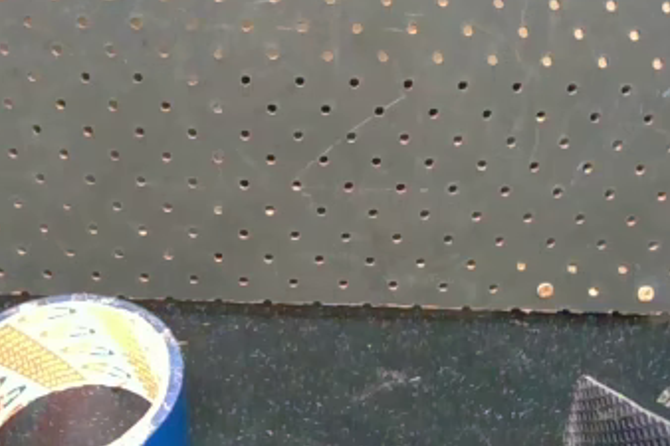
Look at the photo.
Please identify which of the pegboard @ x=452, y=68 and the tape roll @ x=82, y=341 is closest to the gripper fingertips. The tape roll
